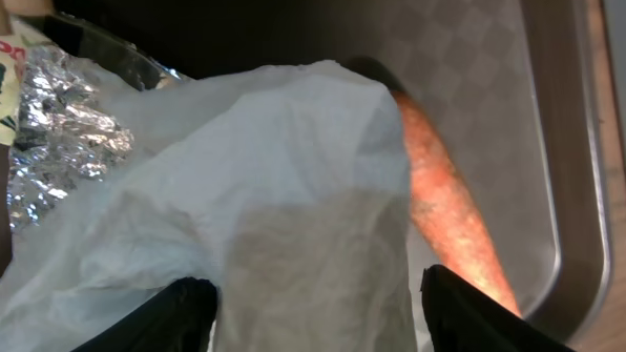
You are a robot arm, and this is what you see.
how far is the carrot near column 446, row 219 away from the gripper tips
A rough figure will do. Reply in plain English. Measured at the fingertips, my distance to the carrot near column 446, row 219 is 2 in.
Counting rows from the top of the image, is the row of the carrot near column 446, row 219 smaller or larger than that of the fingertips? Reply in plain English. The row number is smaller for the carrot near column 446, row 219.
